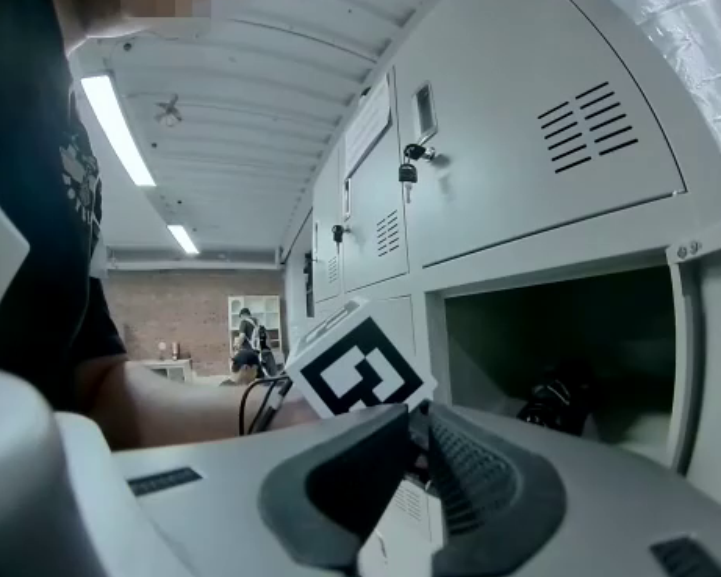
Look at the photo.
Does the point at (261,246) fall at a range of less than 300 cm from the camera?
Nope.

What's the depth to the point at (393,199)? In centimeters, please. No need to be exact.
35 cm.

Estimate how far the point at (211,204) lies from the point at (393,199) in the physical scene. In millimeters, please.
3359 mm.

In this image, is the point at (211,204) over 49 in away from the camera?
Yep.

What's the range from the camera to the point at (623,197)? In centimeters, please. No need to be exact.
9 cm.

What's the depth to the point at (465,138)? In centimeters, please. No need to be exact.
21 cm.

